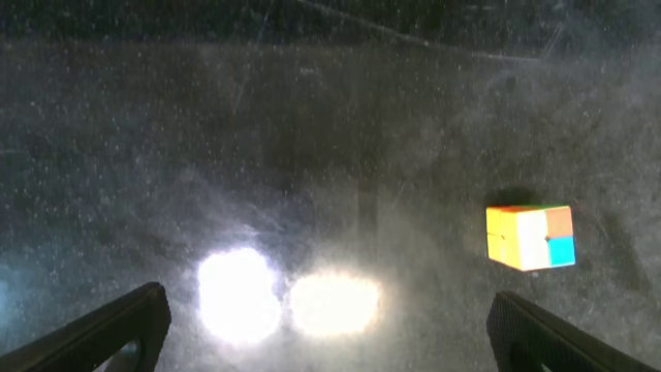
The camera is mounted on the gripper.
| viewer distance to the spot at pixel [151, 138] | 0.303 m |
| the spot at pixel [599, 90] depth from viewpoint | 0.350 m |
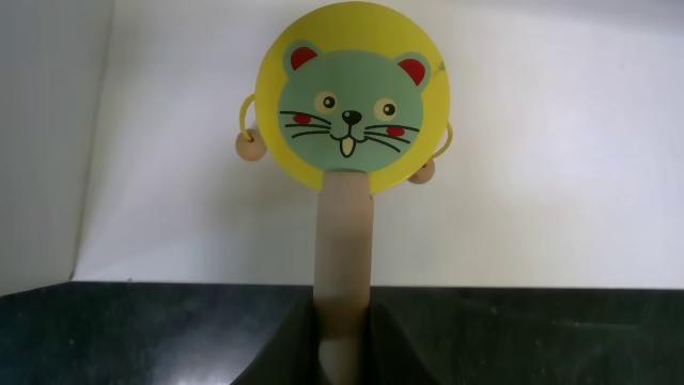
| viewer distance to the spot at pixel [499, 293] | 0.254 m |
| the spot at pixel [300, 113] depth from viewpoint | 0.089 m |
